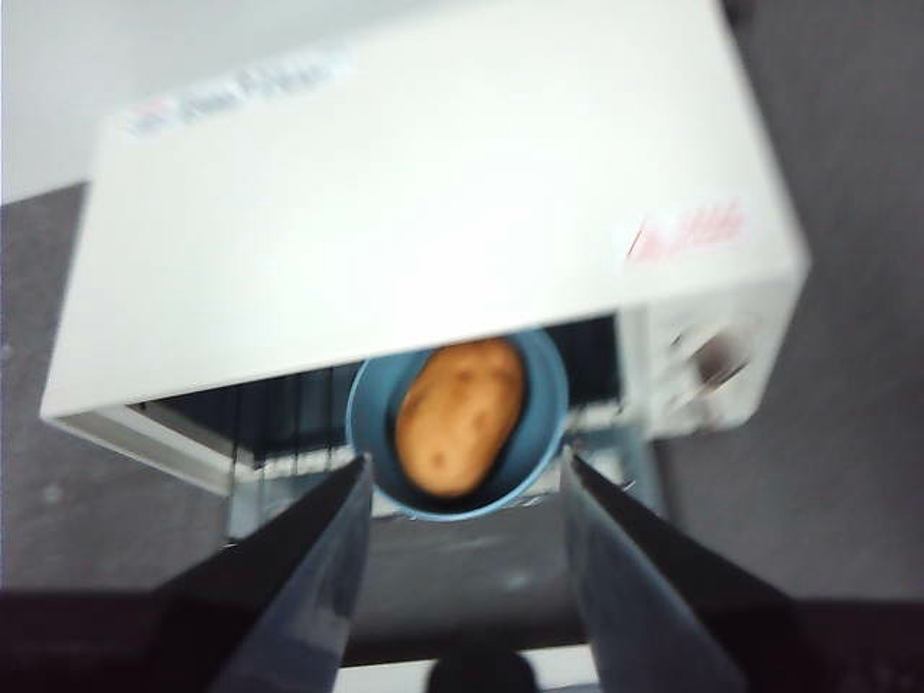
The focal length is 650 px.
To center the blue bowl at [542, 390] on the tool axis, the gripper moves 3.9 centimetres right and 8.1 centimetres down.
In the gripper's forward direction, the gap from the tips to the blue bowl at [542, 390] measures 21.1 centimetres.
